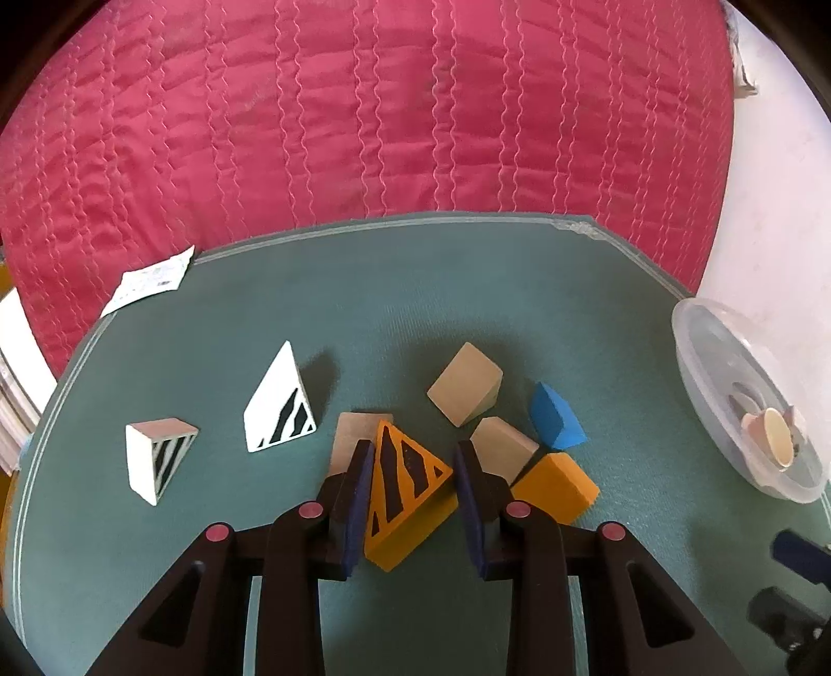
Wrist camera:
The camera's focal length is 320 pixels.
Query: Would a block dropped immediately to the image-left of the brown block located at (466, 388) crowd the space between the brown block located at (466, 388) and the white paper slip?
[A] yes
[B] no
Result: A
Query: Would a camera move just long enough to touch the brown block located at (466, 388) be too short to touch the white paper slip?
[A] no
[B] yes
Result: B
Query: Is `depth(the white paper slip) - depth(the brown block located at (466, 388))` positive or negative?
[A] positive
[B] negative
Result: A
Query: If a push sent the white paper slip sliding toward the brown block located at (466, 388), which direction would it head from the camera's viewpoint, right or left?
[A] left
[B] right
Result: B
